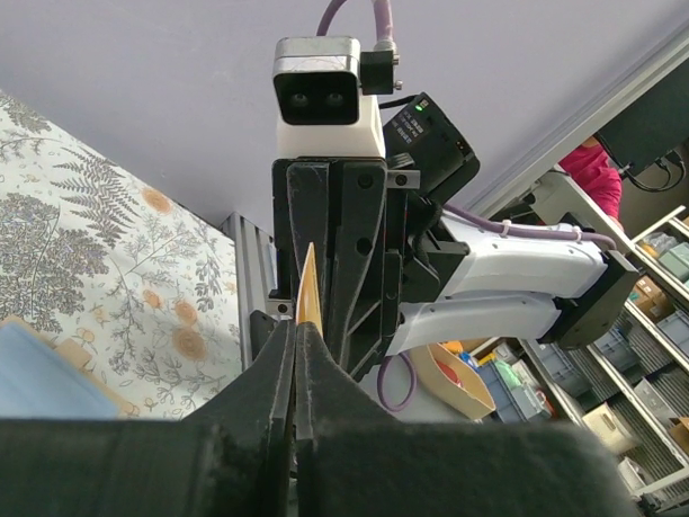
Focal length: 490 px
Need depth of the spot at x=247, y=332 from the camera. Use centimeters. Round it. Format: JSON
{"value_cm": 54}
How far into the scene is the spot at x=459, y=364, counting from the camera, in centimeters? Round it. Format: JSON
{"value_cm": 91}
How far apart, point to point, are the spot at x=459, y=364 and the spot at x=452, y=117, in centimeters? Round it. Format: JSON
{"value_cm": 45}
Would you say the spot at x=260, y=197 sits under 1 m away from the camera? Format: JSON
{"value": true}
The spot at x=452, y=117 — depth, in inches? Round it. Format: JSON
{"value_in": 28}
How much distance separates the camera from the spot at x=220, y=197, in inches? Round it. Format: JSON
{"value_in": 28}
